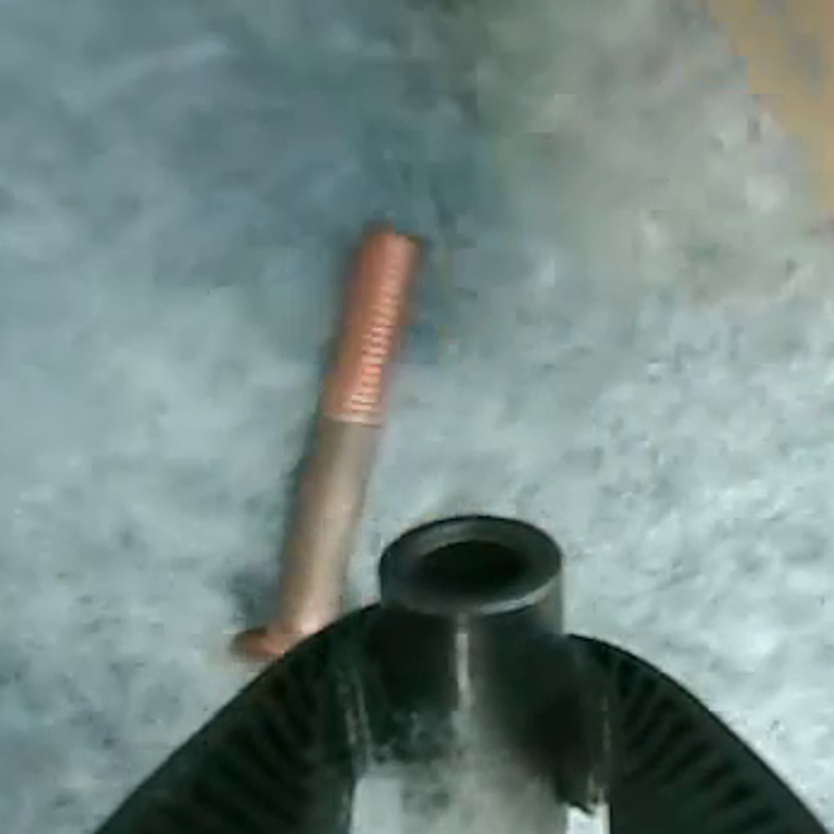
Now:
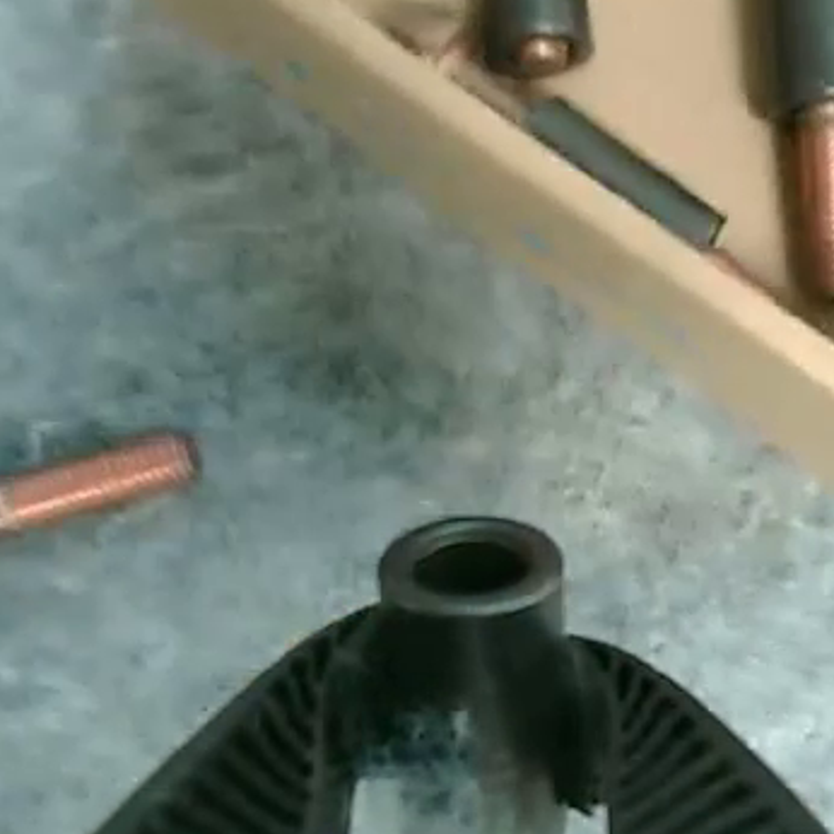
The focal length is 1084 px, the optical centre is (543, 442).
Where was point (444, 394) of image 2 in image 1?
[537, 47]
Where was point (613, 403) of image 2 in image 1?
[702, 123]
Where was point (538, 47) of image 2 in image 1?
out of view
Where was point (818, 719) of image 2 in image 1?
[775, 492]
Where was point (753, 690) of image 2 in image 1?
[727, 447]
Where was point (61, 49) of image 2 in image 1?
out of view
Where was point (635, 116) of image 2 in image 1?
out of view
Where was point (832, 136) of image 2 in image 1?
out of view
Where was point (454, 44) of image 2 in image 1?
out of view
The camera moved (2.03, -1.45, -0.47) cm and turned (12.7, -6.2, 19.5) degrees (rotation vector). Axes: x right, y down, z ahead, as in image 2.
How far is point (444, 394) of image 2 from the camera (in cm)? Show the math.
Match in image 1: (537, 47)
Lens distortion: small
Corrected for the turn = (537, 47) rotated by (-12.7, 6.2, -19.5) degrees = (565, 302)
Parallax in x = 565 - 444 = 121 px
Pixels from centre = 565 - 543 = 22 px
Depth = (focal length × move right - pixels from centre × move ahead) / parallax = (1084 × 2.03 - 22 × (-0.47)) / 121 = (2200.52 - (-10.34)) / 121 = 2210.86 / 121 = 18.3 cm
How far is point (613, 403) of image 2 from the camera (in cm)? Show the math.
Match in image 1: (702, 123)
Lens distortion: small
Corrected for the turn = (702, 123) rotated by (-12.7, 6.2, -19.5) degrees = (739, 312)
Parallax in x = 739 - 613 = 126 px
Pixels from centre = 739 - 543 = 196 px
Depth = (focal length × move right - pixels from centre × move ahead) / parallax = (1084 × 2.03 - 196 × (-0.47)) / 126 = (2200.52 - (-92.12)) / 126 = 2292.64 / 126 = 18.2 cm
